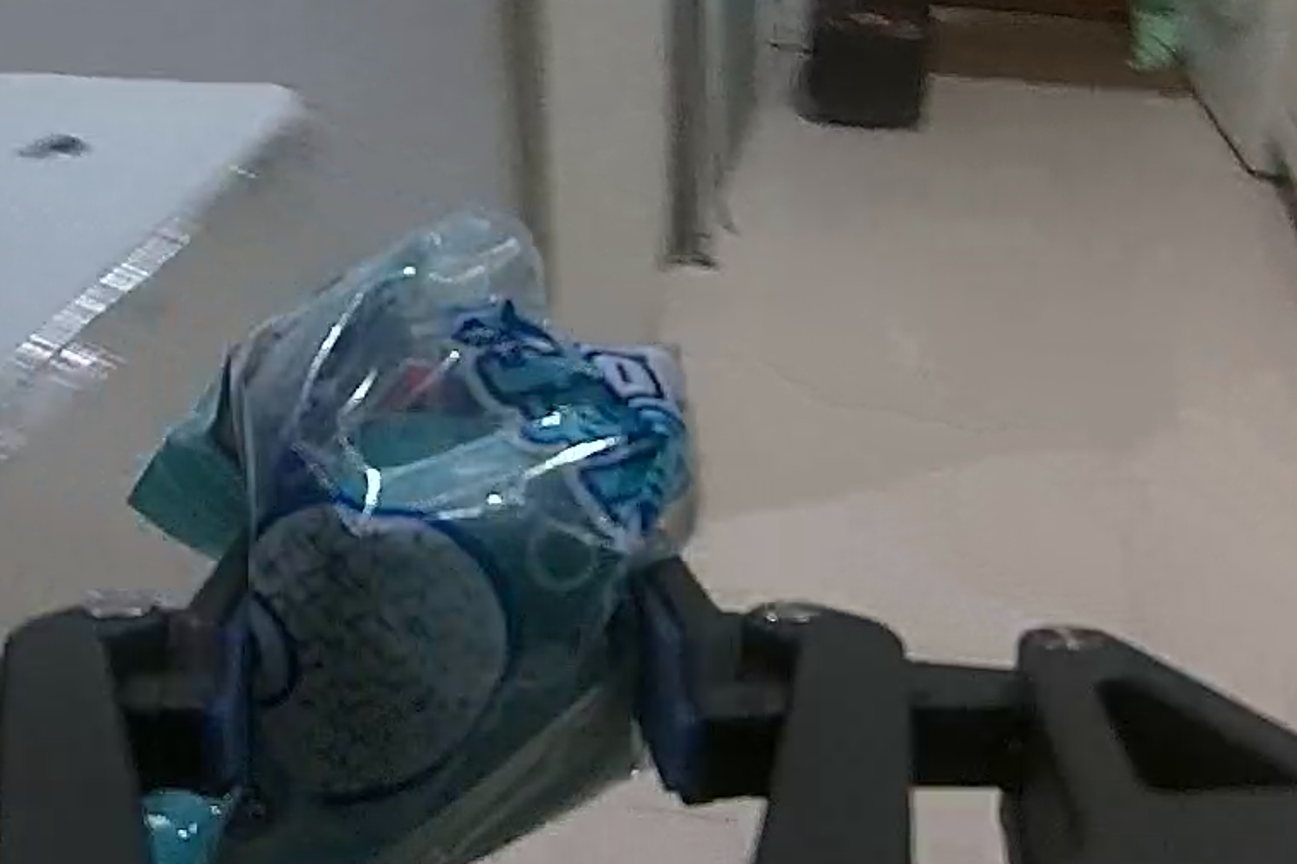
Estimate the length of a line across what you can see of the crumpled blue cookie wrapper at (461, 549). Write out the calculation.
True size ~ 4.8 cm
Endpoints: (224, 604), (692, 496)
Size in pixels = sqrt((692 - 224)**2 + (604 - 496)**2) = 480 px
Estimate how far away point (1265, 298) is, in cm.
176.8
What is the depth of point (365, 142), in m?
1.247
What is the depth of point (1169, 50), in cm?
265.5
